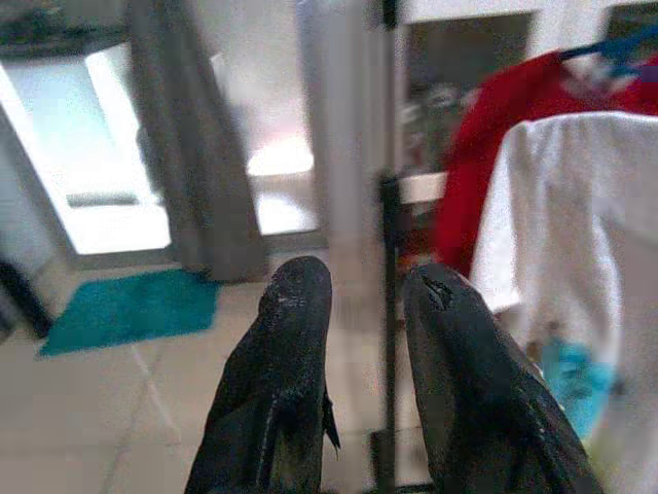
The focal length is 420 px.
Q: the depth at the point at [303, 22]?
A: Approx. 111.1 cm.
Q: The point at [278, 282] is how far from the camera?
A: Approx. 8.4 cm.
Q: Depth of the point at [198, 114] from the viewer?
A: Approx. 108.2 cm.
Q: Give me the depth of the point at [391, 245].
A: Approx. 45.7 cm.
Q: How far is the point at [152, 101] from me, looking through this camera?
A: Approx. 106.0 cm.
